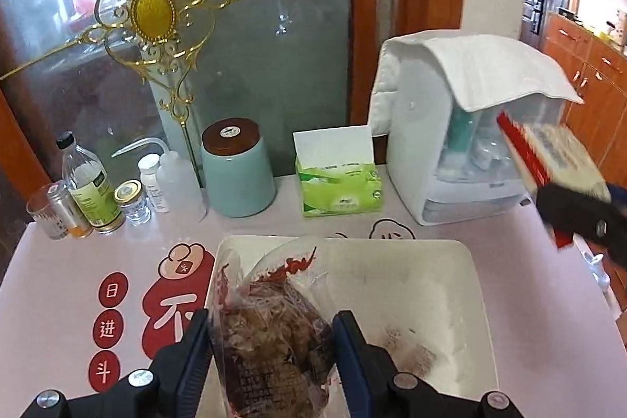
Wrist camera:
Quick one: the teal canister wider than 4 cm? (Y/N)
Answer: Y.
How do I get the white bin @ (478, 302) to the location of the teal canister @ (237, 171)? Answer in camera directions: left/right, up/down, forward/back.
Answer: 27.4 cm to the left, 16.4 cm up and 14.9 cm forward.
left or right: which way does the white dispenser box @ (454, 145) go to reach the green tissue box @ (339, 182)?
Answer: Left.
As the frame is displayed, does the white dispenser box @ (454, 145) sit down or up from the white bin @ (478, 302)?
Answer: Up.
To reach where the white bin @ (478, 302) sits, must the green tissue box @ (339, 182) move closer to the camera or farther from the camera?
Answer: Closer.
